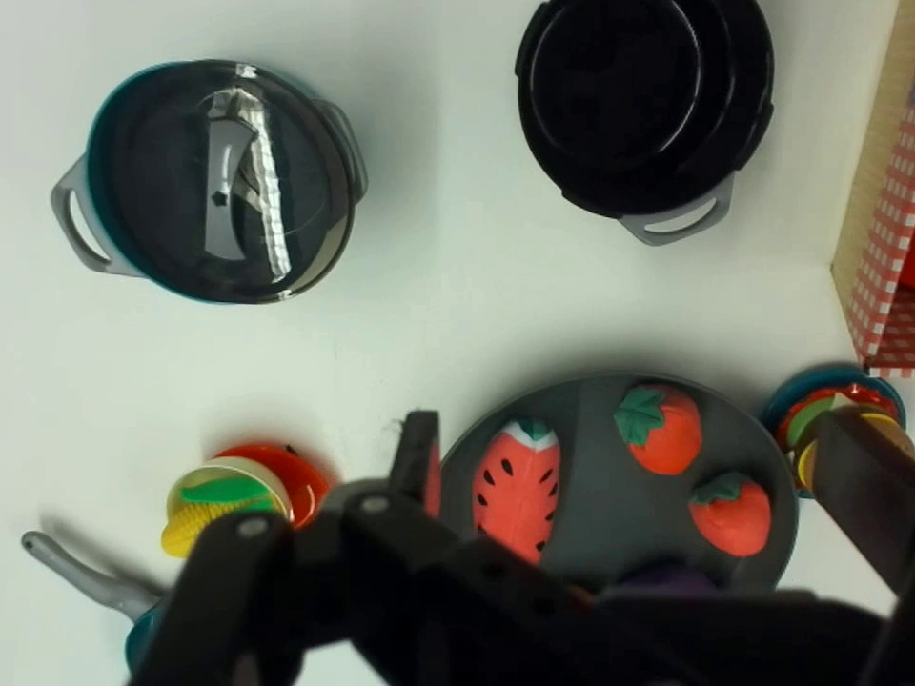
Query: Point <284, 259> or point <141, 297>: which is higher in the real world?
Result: point <284, 259>
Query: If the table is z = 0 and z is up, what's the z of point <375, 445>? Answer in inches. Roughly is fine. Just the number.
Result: 0
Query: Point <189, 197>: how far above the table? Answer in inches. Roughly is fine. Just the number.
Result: 3
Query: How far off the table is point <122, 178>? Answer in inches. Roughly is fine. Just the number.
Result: 3
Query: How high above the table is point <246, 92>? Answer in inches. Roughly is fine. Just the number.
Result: 3
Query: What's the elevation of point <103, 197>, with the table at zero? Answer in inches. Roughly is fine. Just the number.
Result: 3
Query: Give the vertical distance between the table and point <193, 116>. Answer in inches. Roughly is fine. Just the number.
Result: 3
